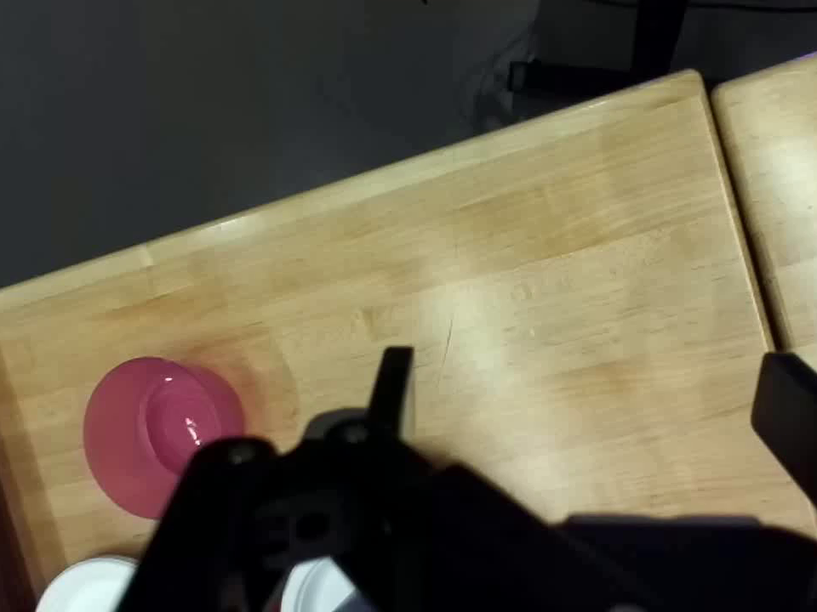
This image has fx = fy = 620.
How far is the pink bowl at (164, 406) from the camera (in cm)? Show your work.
Real size ~ 11.8 cm
Opposite edges: (96, 481), (207, 371)
Size in the image = sqrt((207 - 96)**2 + (481 - 371)**2) = 156 px
Depth = focal length * real size / size in the image = 620 * 11.8 / 156 = 46.9 cm
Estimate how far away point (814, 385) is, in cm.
13.9
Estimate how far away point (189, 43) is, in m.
1.408
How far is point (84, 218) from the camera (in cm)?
147.8
